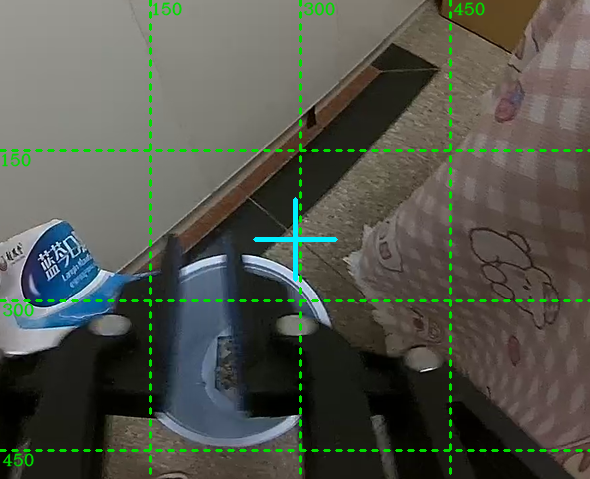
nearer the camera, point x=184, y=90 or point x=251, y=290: point x=251, y=290
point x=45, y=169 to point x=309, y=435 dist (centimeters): 51.6
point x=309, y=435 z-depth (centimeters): 6.2
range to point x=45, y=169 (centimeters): 45.4
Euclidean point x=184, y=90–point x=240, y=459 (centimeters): 62.7
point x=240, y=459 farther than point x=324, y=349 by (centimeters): 58.7
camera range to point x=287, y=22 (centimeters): 62.2
